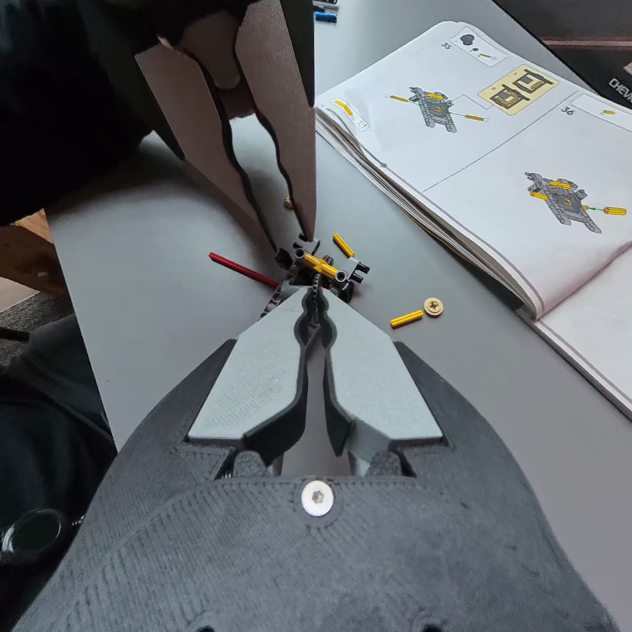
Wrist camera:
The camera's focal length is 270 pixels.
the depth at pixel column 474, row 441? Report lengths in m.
Looks like 0.06 m.
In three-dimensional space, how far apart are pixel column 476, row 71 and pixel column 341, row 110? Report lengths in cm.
Roughly 14 cm.
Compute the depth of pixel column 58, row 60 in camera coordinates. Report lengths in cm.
I'd estimate 18 cm.
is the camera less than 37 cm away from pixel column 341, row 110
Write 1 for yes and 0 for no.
1
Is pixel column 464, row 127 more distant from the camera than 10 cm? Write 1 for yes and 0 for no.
1
